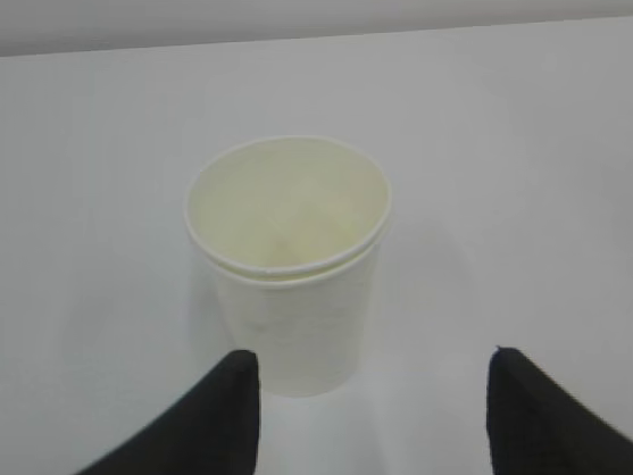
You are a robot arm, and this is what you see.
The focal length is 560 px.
The approach-axis offset between the TCP and the paper cup is 121 millimeters.
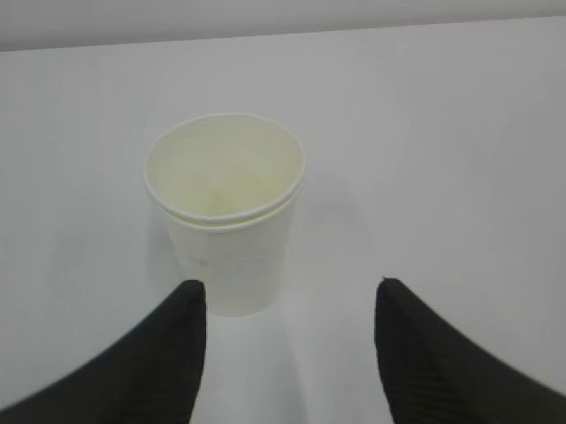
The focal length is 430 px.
The approach-axis offset between the TCP and the paper cup is 120 millimeters.
